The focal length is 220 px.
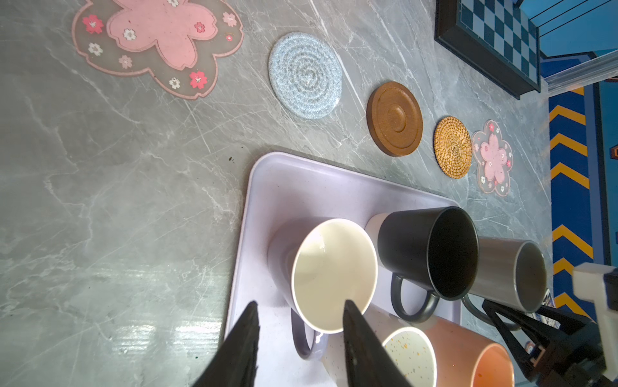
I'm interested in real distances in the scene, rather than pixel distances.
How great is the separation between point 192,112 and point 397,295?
0.303m

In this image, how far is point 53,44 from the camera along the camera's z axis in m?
0.185

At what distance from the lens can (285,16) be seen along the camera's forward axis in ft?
0.920

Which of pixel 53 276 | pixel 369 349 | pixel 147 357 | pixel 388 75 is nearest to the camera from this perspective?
pixel 369 349

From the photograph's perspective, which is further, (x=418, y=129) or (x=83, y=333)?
(x=418, y=129)

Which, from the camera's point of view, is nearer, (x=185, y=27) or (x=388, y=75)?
(x=185, y=27)

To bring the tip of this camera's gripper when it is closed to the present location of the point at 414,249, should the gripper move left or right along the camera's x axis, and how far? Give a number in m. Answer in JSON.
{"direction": "right", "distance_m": 0.117}

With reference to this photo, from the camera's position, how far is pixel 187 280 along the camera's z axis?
0.705 feet

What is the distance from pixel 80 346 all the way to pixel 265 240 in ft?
0.564

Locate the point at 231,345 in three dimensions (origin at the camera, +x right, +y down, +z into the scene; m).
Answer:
(-0.022, 0.047, 0.069)

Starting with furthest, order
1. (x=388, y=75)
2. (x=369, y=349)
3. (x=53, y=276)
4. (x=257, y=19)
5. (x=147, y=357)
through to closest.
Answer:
(x=388, y=75)
(x=257, y=19)
(x=147, y=357)
(x=53, y=276)
(x=369, y=349)

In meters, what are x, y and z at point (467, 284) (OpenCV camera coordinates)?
(0.178, 0.095, 0.232)

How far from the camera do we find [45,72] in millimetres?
182

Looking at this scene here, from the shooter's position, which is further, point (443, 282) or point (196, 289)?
point (443, 282)

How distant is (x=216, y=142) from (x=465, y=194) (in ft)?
1.471

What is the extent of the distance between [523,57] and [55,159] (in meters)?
0.797

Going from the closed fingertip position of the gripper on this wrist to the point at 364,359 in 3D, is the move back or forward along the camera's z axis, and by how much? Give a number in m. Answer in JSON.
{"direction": "back", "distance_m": 0.029}

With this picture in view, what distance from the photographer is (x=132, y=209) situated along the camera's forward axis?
0.201m

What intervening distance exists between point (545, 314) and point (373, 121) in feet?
1.023

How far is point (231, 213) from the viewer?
23.6 cm

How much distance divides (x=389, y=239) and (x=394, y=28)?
330mm

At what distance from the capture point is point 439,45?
0.414 meters

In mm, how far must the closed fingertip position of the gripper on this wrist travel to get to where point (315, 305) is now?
128

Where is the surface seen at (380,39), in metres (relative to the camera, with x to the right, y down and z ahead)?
(0.129, -0.227, 0.349)

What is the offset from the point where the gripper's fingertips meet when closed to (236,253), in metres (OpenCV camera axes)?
(-0.070, 0.014, 0.141)

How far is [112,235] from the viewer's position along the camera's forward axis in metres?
0.193

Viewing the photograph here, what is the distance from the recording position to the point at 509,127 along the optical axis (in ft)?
1.655
